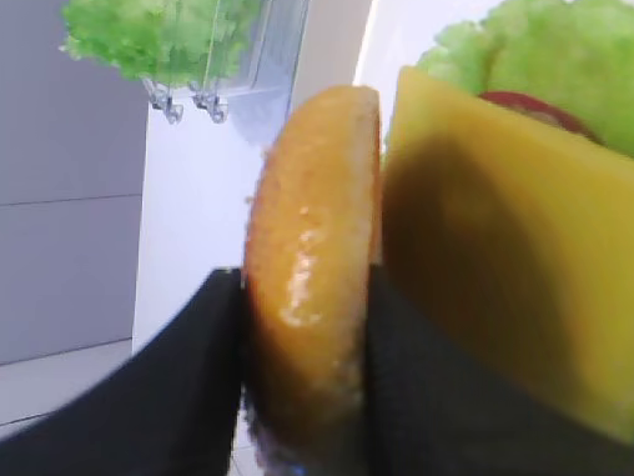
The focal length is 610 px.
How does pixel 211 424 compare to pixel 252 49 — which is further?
pixel 252 49

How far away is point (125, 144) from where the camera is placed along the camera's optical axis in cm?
90.5

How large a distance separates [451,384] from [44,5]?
813mm

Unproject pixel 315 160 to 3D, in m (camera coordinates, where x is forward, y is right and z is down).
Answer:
(0.105, 0.000, -0.013)

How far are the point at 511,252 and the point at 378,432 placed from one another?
5.6 centimetres

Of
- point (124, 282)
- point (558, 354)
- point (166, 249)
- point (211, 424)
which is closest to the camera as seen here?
point (211, 424)

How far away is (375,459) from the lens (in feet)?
0.327

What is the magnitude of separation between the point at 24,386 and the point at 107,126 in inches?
21.72

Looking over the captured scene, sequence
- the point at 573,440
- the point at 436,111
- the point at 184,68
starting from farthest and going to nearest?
the point at 184,68 → the point at 436,111 → the point at 573,440

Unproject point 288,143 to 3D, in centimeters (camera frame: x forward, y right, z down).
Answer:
(11.1, -0.5, -1.7)

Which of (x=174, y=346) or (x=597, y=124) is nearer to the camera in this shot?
(x=174, y=346)

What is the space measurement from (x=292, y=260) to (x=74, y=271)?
1.016 m

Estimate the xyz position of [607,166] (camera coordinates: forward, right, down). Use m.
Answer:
(0.112, 0.052, -0.013)

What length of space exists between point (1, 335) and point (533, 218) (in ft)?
3.635

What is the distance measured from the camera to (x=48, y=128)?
83.6 centimetres

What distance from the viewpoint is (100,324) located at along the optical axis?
1147mm

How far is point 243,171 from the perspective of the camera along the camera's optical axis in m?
0.384

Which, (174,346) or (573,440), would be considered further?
(174,346)

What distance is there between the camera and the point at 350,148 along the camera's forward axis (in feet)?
0.351

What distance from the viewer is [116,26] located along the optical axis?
29.6cm

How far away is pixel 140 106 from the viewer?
87.4 cm

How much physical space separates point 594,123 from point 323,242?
0.262 ft

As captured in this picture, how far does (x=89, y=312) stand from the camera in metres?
1.112
